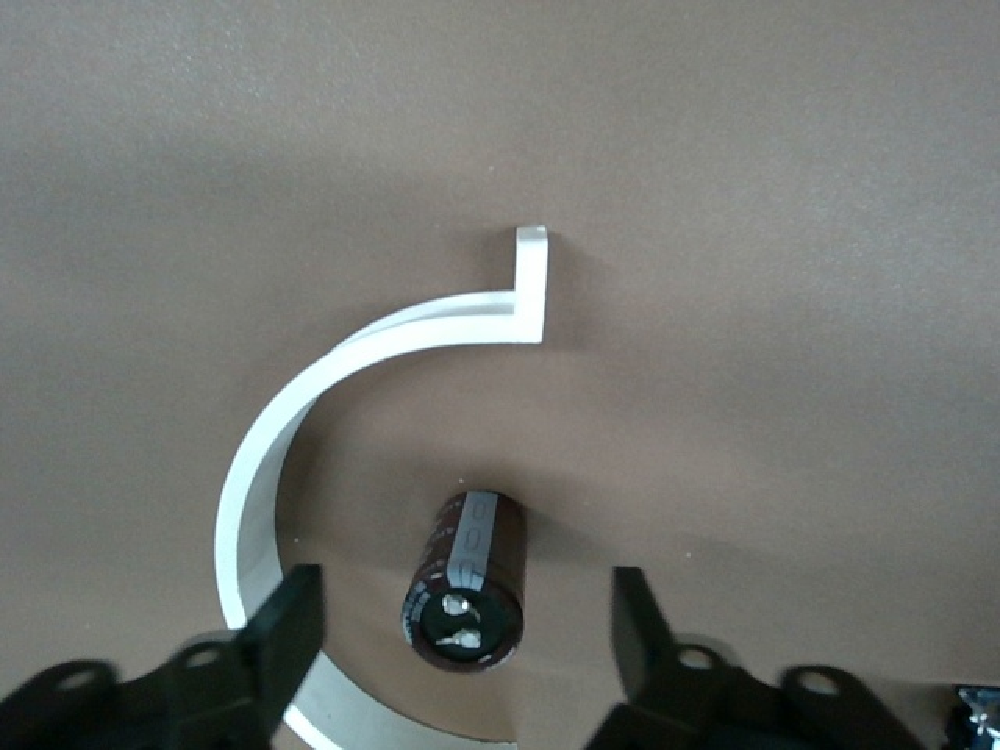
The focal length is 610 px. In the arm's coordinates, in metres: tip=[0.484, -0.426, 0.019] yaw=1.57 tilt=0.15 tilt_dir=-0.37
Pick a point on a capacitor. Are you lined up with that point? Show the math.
Capacitor: at (469, 582)
Spot straight below the gripper: (467, 610)
Gap right in the image ≈ 0.004 m
Gap up in the image ≈ 0.020 m
Image right, in the arm's axes = (cos(yaw), sin(yaw)) = (cos(1.57), sin(1.57)) = (0.001, 1.000)
Image up, in the arm's axes = (-sin(yaw), cos(yaw)) = (-1.000, 0.001)
Move = gap right × image right + gap up × image up = 0.004 × (0.001, 1.000) + 0.020 × (-1.000, 0.001) = (-0.020, 0.004) m
Target = tip + move = (0.484, -0.426) + (-0.020, 0.004) = (0.464, -0.422) m
Distance to move = √((-0.020)² + 0.004²) = 0.02040 m
Lined up (within 0.02 m)? 0.02040 ≥ 0.02, so no
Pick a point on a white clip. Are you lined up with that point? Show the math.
White clip: at (302, 408)
Spot straight below the gripper: (467, 610)
Gap right in the image ≈ -0.041 m
Gap up in the image ≈ 0.057 m
Image right, in the arm's axes = (cos(yaw), sin(yaw)) = (cos(1.57), sin(1.57)) = (0.001, 1.000)
Image up, in the arm's axes = (-sin(yaw), cos(yaw)) = (-1.000, 0.001)
Move = gap right × image right + gap up × image up = -0.041 × (0.001, 1.000) + 0.057 × (-1.000, 0.001) = (-0.057, -0.041) m
Target = tip + move = (0.484, -0.426) + (-0.057, -0.041) = (0.427, -0.467) m
Distance to move = √((-0.057)² + (-0.041)²) = 0.070 m
Lined up (within 0.02 m)? 0.070 ≥ 0.02, so no
